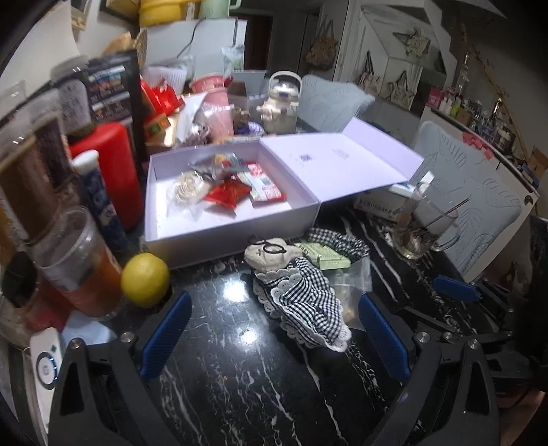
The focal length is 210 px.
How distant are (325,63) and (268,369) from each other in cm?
243.9

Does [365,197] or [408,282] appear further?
[365,197]

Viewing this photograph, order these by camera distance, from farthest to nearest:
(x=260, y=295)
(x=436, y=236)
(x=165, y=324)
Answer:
(x=436, y=236), (x=260, y=295), (x=165, y=324)

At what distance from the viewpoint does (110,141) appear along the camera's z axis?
0.603 feet

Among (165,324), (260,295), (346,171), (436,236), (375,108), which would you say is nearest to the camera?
(165,324)

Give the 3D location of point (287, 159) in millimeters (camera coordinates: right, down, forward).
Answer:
(24, -125, 346)

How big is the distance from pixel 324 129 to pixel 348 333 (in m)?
0.73

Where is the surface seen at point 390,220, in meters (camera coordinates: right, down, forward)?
(0.230, -0.023, 0.366)

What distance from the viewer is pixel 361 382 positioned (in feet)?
0.56

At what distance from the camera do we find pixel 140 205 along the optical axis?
28.4cm

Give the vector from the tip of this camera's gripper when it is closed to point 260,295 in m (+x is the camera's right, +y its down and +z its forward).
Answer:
(-0.013, 0.035, 0.093)

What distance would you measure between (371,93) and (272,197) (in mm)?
2169

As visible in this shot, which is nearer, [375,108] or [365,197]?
[365,197]

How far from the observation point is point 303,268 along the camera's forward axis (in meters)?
0.21

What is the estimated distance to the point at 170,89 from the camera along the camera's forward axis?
0.38 meters

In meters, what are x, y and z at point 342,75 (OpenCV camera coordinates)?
(0.659, -1.481, 1.513)

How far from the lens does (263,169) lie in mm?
414

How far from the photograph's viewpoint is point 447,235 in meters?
0.48

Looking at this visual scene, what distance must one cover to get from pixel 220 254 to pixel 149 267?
9.7 cm

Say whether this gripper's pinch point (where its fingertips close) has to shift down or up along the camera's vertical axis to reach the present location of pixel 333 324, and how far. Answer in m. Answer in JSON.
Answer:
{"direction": "down", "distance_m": 0.042}

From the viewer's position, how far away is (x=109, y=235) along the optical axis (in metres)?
0.21

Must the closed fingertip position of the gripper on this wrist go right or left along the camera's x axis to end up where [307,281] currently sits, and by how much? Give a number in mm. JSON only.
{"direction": "right", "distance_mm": 33}

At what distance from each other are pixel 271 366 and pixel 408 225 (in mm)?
275

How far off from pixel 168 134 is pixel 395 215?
48.0 cm

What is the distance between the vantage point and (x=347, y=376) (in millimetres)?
175

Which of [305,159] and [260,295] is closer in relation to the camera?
[260,295]

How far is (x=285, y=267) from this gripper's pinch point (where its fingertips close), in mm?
80
